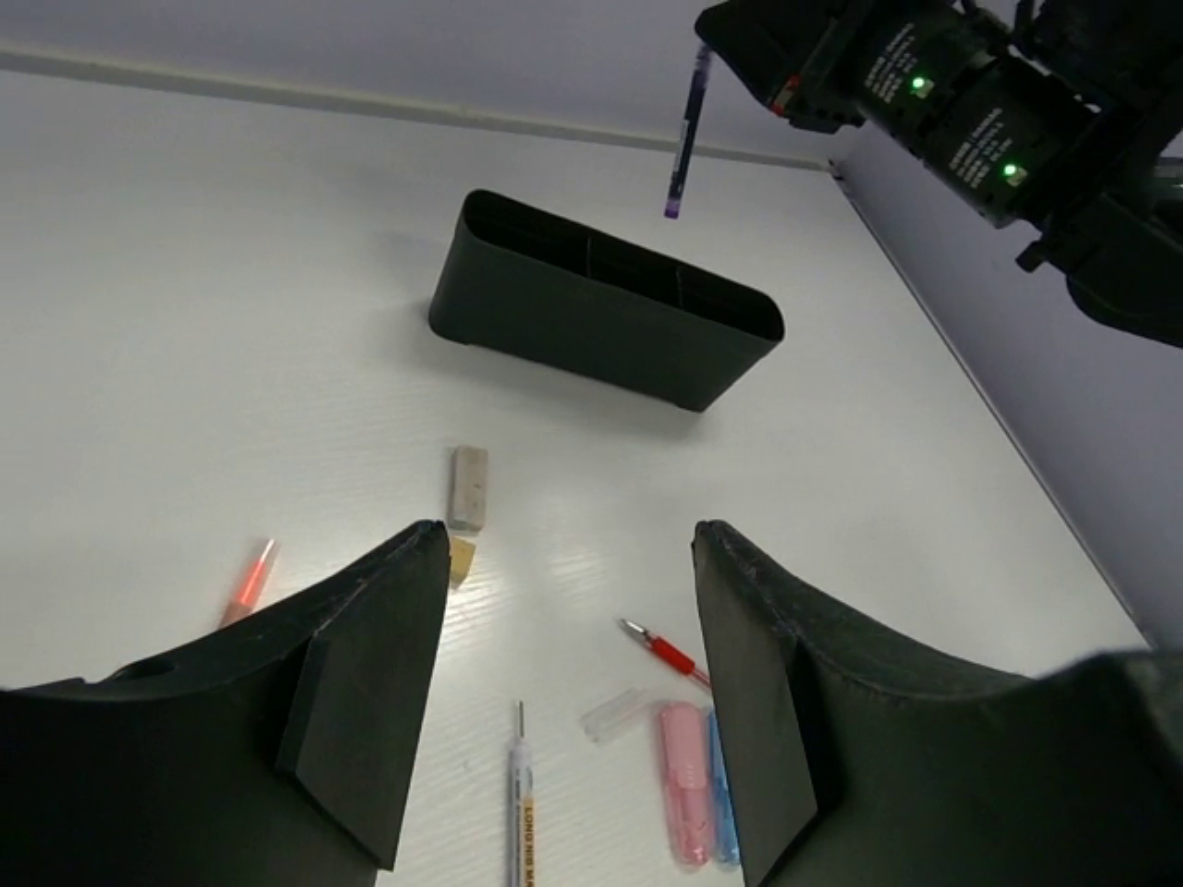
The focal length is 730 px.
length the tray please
22.7 cm
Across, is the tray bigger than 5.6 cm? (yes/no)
Yes
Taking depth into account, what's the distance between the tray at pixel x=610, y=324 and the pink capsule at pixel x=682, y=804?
29.9 cm
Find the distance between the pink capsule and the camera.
40.5 cm
